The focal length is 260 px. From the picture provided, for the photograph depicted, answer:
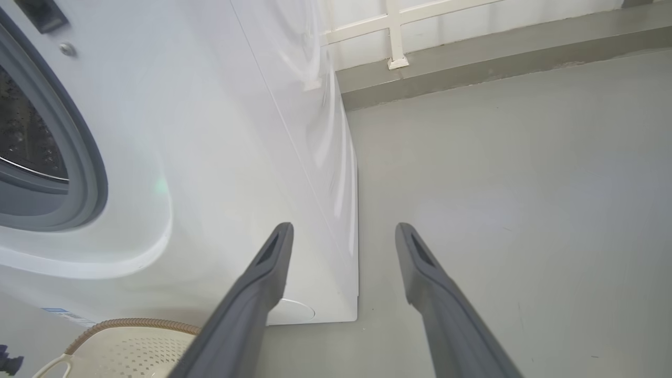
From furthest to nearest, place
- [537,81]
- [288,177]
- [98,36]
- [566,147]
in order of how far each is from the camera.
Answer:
1. [537,81]
2. [566,147]
3. [288,177]
4. [98,36]

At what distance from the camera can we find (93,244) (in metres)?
0.29

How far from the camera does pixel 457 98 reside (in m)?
0.78

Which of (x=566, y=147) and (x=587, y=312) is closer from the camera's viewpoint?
(x=587, y=312)

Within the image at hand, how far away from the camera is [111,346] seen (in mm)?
365

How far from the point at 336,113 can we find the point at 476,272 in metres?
0.35

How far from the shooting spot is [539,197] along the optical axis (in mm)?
471

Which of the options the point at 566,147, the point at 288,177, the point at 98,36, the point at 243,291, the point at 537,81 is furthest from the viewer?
the point at 537,81

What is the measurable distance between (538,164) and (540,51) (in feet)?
1.53

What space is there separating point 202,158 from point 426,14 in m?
0.85

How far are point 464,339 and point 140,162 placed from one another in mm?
238

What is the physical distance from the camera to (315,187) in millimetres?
253

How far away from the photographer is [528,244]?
0.41 m

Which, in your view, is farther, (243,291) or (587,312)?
(587,312)

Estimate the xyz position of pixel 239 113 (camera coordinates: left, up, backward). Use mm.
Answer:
(56, 46, -148)

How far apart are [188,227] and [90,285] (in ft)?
0.79

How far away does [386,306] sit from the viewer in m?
0.40

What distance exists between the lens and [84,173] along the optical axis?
0.21 m

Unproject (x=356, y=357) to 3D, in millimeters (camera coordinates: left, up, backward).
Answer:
(-28, -234, -362)

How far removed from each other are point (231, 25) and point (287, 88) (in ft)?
0.26

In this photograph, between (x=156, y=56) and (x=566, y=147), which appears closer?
(x=156, y=56)

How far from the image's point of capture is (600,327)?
0.995 feet

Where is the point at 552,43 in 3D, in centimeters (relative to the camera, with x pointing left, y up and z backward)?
(-65.2, 45.4, -73.7)
